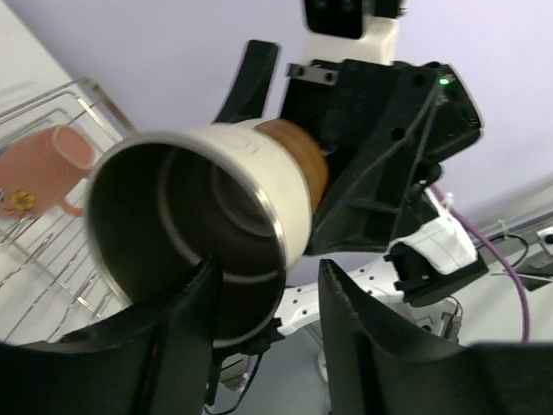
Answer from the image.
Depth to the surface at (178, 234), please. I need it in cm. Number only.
17.8
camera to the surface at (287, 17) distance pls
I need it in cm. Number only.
66.0
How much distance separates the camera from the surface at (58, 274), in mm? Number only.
483
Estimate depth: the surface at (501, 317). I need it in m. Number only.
1.155
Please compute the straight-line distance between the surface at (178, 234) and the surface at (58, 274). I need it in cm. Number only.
38.5
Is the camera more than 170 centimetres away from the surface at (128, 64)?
no
